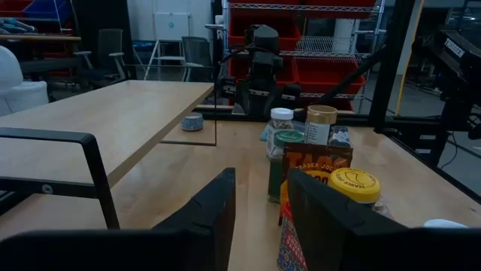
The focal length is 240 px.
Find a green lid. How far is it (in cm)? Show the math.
Location: (284, 134)
Edge pixels: (273, 139), (303, 137)
Span in pixels = sqrt((303 - 273)^2 + (139 - 137)^2) = 30 px
Real span ≈ 4.5 cm
Distance = focal length * real span / span in pixels = 240 * 4.5 / 30 = 36.0 cm
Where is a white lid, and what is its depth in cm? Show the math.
Location: (282, 114)
Edge pixels: (270, 114), (293, 114)
Span in pixels = 293 - 270 = 23 px
Real span ≈ 4.3 cm
Distance = focal length * real span / span in pixels = 240 * 4.3 / 23 = 44.9 cm
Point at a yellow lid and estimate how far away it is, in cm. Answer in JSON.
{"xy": [353, 181], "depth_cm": 23.9}
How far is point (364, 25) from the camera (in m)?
2.29
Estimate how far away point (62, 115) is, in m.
0.29
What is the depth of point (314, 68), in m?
2.06
